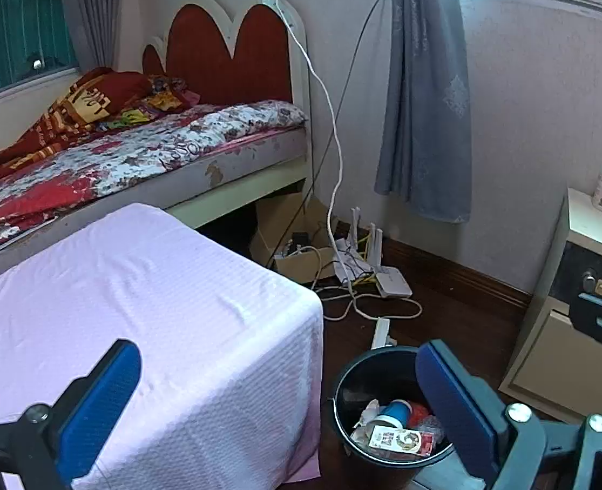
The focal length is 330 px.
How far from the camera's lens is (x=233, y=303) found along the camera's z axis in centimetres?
39.9

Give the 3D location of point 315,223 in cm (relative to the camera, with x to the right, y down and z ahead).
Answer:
(5.3, -8.3, 125.5)

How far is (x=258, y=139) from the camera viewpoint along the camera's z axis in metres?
1.038

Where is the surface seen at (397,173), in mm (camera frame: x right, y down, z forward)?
(282, -207, 917)

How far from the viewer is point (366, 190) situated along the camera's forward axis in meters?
1.193

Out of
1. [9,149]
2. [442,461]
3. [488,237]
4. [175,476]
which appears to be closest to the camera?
[175,476]

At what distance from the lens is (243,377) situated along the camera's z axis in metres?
0.329

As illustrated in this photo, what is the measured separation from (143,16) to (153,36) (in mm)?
224

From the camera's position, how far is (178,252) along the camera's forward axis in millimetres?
511

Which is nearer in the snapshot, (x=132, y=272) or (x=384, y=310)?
(x=132, y=272)

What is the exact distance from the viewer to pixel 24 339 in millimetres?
337

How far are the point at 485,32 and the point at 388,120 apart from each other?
0.406 m

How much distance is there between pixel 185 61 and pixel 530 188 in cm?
164.8

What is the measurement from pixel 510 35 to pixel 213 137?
921 mm

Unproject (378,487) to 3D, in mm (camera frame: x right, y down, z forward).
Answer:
(161, 470, 507)

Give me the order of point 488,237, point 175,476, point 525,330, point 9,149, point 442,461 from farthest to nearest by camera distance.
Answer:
1. point 9,149
2. point 488,237
3. point 525,330
4. point 442,461
5. point 175,476

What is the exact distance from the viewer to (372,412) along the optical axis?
1.966 ft

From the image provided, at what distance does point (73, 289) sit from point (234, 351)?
31.5 cm

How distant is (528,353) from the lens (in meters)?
0.591

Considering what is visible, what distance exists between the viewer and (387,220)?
1189 mm

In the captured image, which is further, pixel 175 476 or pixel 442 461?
pixel 442 461

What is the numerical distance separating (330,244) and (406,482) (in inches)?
31.10

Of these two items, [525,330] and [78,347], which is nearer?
[78,347]
